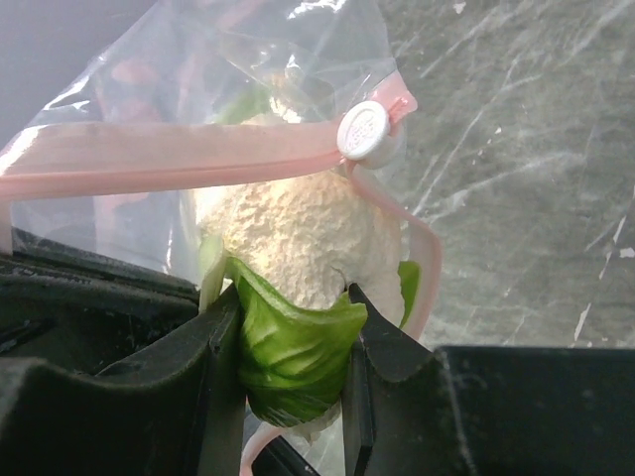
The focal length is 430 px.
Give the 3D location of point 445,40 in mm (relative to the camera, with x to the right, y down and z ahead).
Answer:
(117, -180, 388)

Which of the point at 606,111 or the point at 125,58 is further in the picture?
the point at 125,58

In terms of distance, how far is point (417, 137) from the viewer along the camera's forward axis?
1.262ft

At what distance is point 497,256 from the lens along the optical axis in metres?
0.31

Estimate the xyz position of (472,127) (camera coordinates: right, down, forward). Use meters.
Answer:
(0.127, -0.090, 0.350)

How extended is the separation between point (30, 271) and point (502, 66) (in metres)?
0.36

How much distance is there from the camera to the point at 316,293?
117mm

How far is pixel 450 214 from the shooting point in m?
0.34

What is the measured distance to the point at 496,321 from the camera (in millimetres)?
302

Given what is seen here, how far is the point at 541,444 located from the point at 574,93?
1.112 feet

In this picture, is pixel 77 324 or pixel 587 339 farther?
pixel 587 339

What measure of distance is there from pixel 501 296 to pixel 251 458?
275 millimetres

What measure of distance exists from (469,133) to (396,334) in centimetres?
29.7

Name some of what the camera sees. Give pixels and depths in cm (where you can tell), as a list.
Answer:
- white-and-green vegetable (301, 238): 12.0 cm
- zip-top bag (216, 69)
- zipper (167, 154)

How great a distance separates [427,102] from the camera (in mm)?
386

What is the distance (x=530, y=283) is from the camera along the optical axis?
0.962ft

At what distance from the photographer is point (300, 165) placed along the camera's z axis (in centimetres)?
12.7

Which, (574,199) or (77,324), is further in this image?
(574,199)
